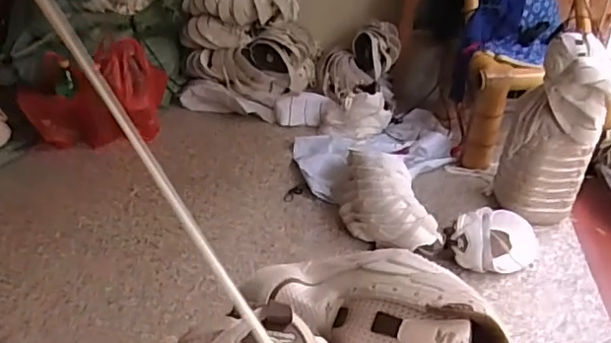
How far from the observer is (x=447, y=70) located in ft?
5.705

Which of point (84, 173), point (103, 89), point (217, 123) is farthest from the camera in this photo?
point (217, 123)

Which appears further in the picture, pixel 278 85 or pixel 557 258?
pixel 278 85

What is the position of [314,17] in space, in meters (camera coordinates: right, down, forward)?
(0.036, -0.597, 2.167)

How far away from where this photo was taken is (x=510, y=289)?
1255 millimetres

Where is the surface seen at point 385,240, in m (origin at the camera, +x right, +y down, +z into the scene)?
(0.183, 0.156, 1.278)

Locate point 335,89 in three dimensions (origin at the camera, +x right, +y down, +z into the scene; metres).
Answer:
(0.107, -0.293, 1.997)

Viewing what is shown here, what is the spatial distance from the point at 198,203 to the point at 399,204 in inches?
21.41

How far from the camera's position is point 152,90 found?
1.770m

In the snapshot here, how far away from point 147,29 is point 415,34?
0.955 metres

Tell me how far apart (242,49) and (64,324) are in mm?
1189

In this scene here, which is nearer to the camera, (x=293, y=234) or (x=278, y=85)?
(x=293, y=234)

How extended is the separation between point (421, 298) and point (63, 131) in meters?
1.432

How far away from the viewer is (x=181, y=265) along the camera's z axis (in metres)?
1.248

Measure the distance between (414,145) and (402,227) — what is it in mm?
485

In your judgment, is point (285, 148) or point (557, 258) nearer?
point (557, 258)

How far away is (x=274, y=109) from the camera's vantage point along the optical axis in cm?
190.6

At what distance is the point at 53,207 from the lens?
54.83 inches

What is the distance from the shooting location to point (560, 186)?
1416 mm

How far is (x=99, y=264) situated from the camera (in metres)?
1.242

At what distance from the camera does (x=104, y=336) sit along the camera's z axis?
3.442 feet

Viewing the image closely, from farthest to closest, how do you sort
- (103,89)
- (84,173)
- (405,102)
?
(405,102)
(84,173)
(103,89)

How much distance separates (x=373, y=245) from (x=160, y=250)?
0.497 meters
